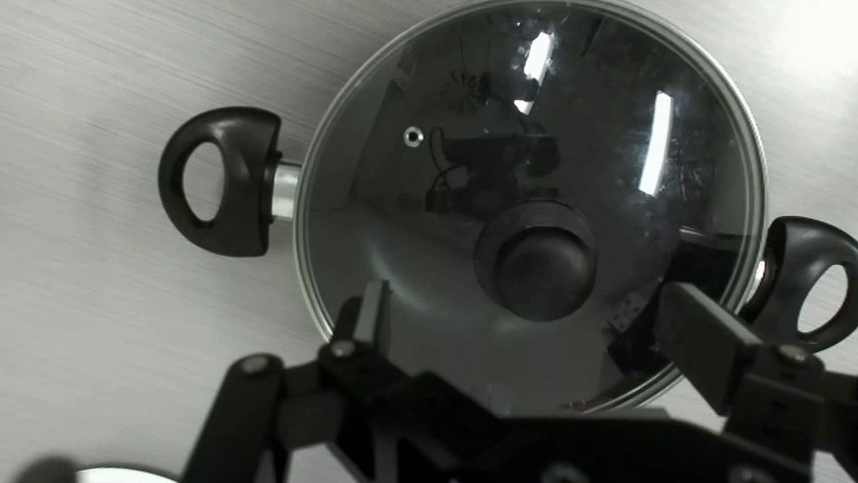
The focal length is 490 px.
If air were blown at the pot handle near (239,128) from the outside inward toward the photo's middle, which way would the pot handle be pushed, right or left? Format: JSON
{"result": "right"}
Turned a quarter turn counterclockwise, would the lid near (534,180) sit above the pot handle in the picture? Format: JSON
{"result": "yes"}
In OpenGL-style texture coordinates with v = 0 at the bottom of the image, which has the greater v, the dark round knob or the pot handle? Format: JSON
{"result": "the pot handle"}
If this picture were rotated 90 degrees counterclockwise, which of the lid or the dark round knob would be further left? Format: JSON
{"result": "the lid"}
